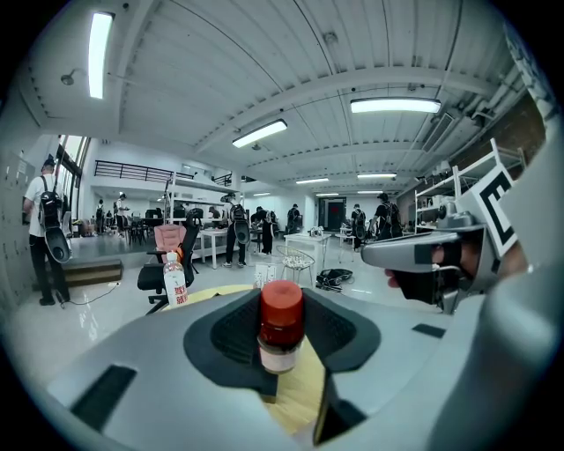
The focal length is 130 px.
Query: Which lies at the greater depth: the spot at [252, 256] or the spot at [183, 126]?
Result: The spot at [252, 256].
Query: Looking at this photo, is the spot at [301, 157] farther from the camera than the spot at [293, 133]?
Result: Yes.
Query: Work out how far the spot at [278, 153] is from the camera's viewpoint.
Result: 348 centimetres.
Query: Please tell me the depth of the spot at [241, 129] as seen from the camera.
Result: 234 centimetres.
